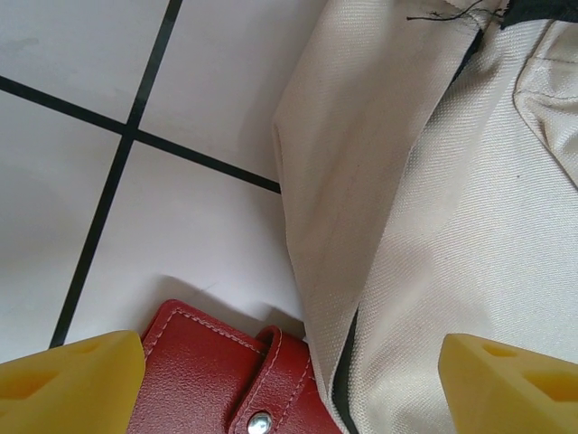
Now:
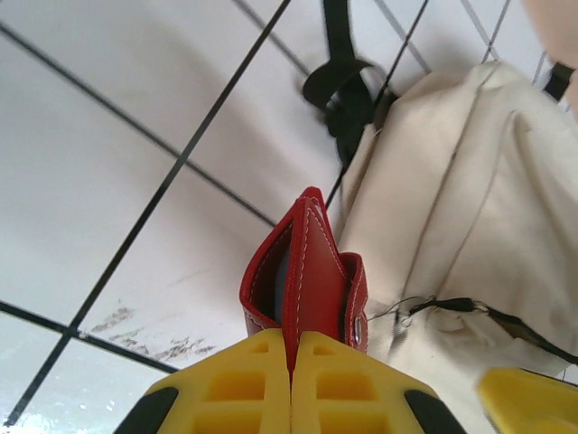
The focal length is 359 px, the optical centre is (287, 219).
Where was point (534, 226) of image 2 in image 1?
out of view
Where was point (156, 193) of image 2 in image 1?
[103, 195]
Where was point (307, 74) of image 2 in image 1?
out of view
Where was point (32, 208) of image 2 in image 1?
out of view
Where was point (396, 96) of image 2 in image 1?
out of view
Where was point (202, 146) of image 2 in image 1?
[158, 104]
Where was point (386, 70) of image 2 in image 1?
out of view
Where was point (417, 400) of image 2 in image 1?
on the gripper
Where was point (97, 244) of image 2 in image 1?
[34, 290]
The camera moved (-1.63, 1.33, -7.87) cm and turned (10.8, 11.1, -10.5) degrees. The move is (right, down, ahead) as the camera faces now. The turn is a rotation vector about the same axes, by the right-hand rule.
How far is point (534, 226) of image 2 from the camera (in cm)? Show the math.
Match in image 1: out of view, so can't triangulate
Estimated depth ~ 29.3 cm
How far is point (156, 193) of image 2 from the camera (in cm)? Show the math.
Match in image 1: (103, 195)
Lens distortion: small
With the camera's turn undone = (103, 195) rotated by (-10.8, -11.1, 10.5) degrees = (8, 220)
Disparity in x = 8 - 156 = -148 px
Pixels from centre = 8 - 287 = -279 px
Depth = (focal length * move right - pixels from centre * move ahead) / disparity = (359 * (-1.63) - (-279) * (-7.87)) / (-148) = (-585.17 - 2195.73) / (-148) = -2780.9 / (-148) = 18.8 cm
